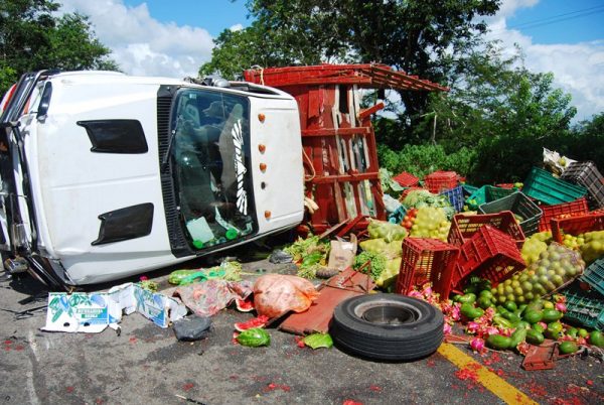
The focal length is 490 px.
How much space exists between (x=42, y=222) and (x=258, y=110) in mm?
2850

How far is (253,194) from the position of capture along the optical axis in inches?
243

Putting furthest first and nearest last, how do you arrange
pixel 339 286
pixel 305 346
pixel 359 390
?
1. pixel 339 286
2. pixel 305 346
3. pixel 359 390

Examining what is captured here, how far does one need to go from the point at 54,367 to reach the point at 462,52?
16.4 metres

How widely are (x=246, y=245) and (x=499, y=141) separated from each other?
706 centimetres

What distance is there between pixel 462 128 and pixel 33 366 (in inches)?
527

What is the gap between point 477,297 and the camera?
512cm

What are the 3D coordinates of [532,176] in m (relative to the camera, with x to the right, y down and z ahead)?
(3.71, -0.41, 7.87)

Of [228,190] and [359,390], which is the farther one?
[228,190]

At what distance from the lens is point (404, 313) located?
459 cm

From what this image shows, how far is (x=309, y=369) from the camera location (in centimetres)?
397

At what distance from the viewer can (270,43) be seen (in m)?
19.2

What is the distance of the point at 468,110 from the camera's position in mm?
15258

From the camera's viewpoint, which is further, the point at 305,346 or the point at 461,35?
the point at 461,35

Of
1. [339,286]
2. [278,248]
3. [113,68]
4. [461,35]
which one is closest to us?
[339,286]

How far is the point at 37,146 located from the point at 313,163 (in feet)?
12.6

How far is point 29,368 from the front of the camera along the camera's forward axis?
3.93 meters

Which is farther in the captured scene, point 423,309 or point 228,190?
point 228,190

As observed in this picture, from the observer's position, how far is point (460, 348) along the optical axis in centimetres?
434

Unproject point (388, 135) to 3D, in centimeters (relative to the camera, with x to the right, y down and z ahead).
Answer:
(315, -245, 1786)

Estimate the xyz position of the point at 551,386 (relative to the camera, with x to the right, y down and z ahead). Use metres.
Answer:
(1.91, 1.41, 3.74)

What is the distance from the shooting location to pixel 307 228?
24.4 ft

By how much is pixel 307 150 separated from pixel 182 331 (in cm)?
368
